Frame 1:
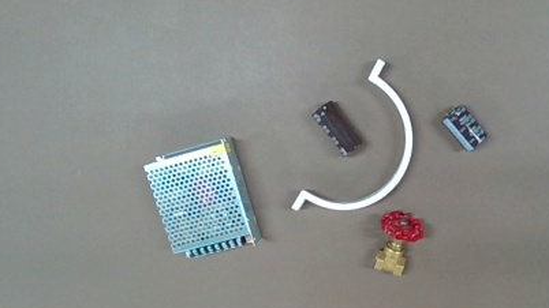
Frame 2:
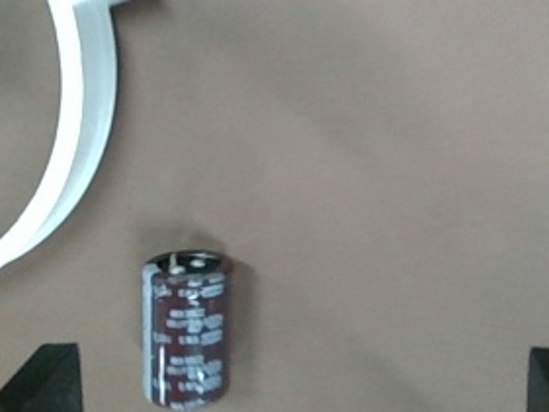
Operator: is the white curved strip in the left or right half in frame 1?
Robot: Right
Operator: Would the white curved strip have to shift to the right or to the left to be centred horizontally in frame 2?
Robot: Right
